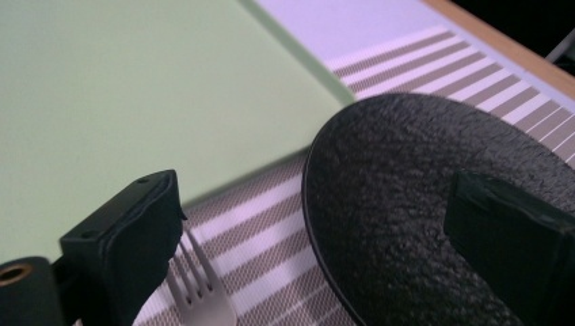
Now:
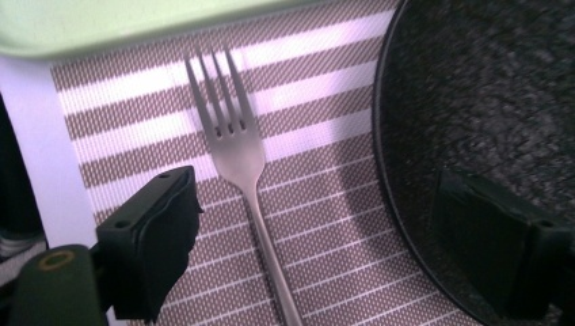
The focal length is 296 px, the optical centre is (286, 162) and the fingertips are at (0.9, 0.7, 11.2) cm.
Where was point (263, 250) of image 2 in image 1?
out of view
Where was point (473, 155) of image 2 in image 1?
[407, 254]
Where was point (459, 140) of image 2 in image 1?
[389, 245]
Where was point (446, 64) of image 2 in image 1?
[354, 195]
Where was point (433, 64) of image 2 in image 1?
[344, 197]
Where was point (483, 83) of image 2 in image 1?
[386, 200]
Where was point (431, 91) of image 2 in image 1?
[351, 216]
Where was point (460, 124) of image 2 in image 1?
[384, 233]
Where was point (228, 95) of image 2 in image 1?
[193, 266]
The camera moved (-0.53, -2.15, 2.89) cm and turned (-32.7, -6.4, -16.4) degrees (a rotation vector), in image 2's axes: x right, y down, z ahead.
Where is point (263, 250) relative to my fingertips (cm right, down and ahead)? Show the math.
In image 1: out of view, so can't triangulate
Depth ≈ 13.9 cm
Right of the camera = (x - centre x) · depth / focal length = (263 - 286) · 13.9 / 296 = -1.1 cm
Down from the camera = (y - centre y) · depth / focal length = (250 - 162) · 13.9 / 296 = 4.1 cm
Offset = (right, down, depth) - fingertips = (-1.1, 4.1, 13.9) - (0.9, 0.7, 11.2) = (-2.0, 3.4, 2.7) cm
Between the fingers? no
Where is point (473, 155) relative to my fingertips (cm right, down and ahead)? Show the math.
In image 1: (407, 254)
Lens distortion: small
Corrected for the turn = (407, 254) rotated by (32.7, 6.4, 16.4) degrees = (434, 119)
Shift in x = 434 - 473 = -39 px
Pixels from centre = 434 - 286 = 148 px
Depth = (focal length · move right - pixels from centre · move ahead) / shift = (296 · (-0.53) - 148 · 2.89) / (-39) = (-156.88 - 427.72) / (-39) = -584.6 / (-39) = 15.0 cm
Right of the camera = (x - centre x) · depth / focal length = (473 - 286) · 15.0 / 296 = 9.5 cm
Down from the camera = (y - centre y) · depth / focal length = (155 - 162) · 15.0 / 296 = -0.4 cm
Offset = (right, down, depth) - fingertips = (9.5, -0.4, 15.0) - (0.9, 0.7, 11.2) = (8.6, -1.1, 3.8) cm
Between the fingers? no
